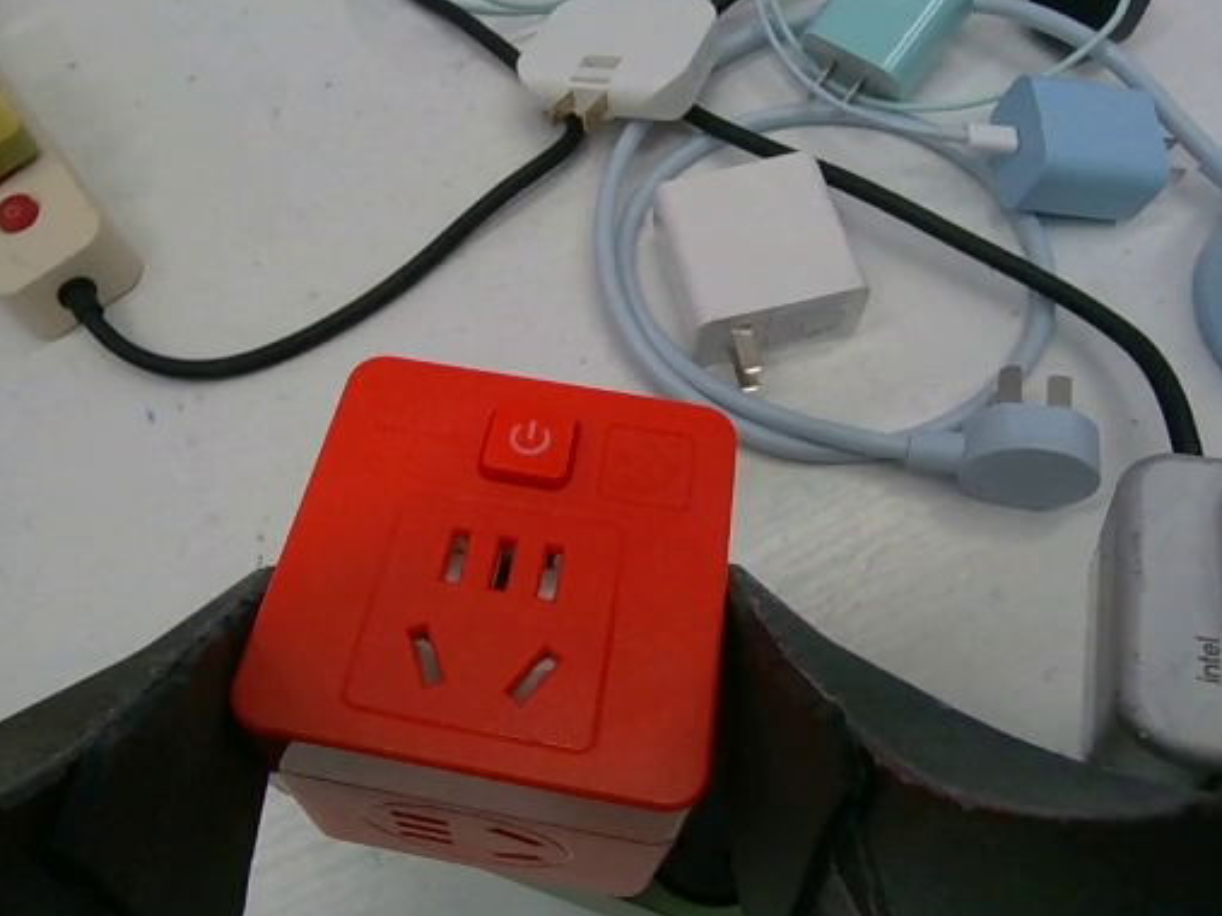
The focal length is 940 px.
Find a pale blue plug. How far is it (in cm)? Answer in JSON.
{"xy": [1093, 160], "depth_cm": 28.7}
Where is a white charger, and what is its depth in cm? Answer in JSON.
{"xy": [765, 276], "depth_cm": 28.7}
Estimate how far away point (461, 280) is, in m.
0.329
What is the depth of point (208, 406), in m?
0.317
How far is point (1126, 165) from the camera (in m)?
0.287
